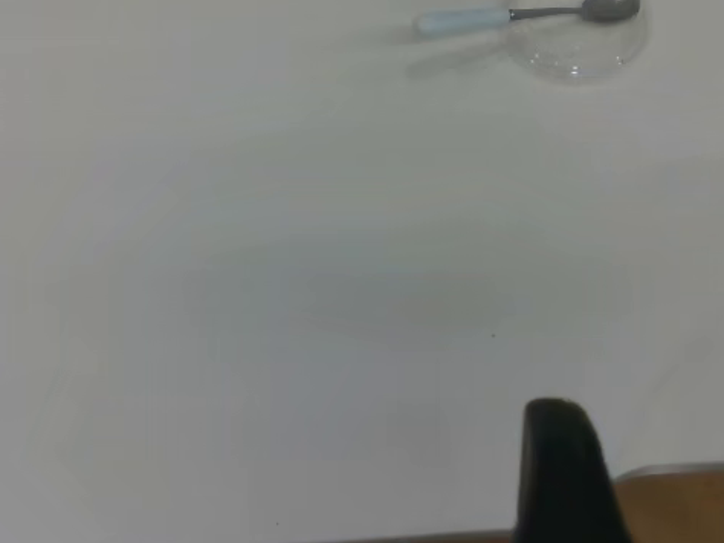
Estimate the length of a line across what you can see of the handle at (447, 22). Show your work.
True size ≈ 5.8 cm
Endpoints: (414, 26), (508, 17)
Size in pixels = √((508 - 414)² + (26 - 17)²) = 94 px
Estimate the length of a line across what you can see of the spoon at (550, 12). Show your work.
True size ≈ 13.5 cm
Endpoints: (419, 32), (639, 0)
Size in pixels = √((639 - 419)² + (32 - 0)²) = 222 px
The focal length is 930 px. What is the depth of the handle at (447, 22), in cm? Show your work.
Depth = focal length × true size / size in pixels = 930 × 5.8 / 94 = 57.4 cm
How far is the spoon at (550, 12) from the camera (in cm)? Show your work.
Depth = focal length × true size / size in pixels = 930 × 13.5 / 222 = 56.6 cm
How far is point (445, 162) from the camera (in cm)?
53.8
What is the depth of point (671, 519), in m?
1.42
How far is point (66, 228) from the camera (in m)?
0.53
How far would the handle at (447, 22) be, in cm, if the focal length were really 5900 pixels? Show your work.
Depth = focal length × true size / size in pixels = 5900 × 5.8 / 94 = 364.0 cm
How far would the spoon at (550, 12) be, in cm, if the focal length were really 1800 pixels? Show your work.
Depth = focal length × true size / size in pixels = 1800 × 13.5 / 222 = 109.5 cm
